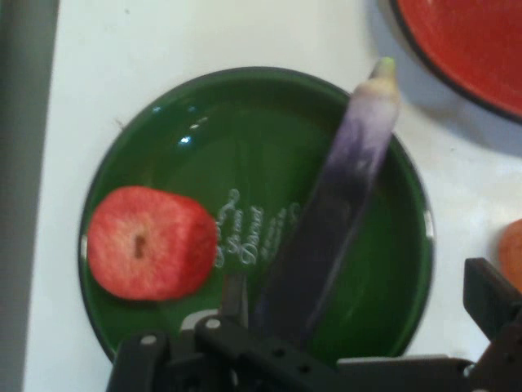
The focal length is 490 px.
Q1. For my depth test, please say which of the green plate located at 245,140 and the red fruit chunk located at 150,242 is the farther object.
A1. The green plate

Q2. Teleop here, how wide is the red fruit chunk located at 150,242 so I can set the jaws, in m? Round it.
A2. Approximately 0.08 metres

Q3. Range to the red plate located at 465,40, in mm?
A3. Approximately 322 millimetres

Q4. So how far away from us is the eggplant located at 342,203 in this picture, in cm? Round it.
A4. Approximately 27 centimetres

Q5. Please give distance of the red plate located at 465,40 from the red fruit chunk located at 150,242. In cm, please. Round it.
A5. Approximately 24 centimetres

